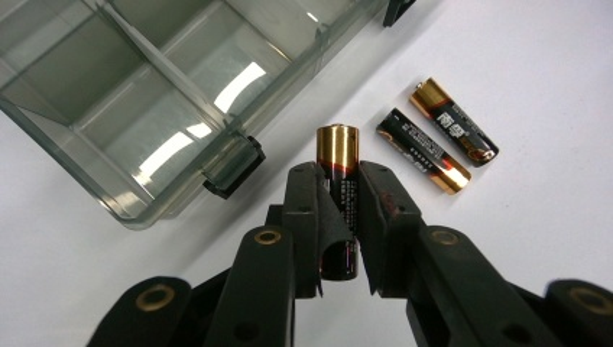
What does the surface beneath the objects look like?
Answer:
A plain white surface
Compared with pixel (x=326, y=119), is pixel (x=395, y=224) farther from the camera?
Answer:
No.
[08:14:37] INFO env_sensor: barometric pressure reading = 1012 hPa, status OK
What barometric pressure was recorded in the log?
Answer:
1012 hPa
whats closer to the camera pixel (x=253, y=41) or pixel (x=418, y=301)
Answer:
Pixel (x=418, y=301).
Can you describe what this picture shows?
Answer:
A black gripper holds a black and gold battery upright in the view, with two similar batteries lying to the right and a clear, divided plastic container at the upper left on a white surface.
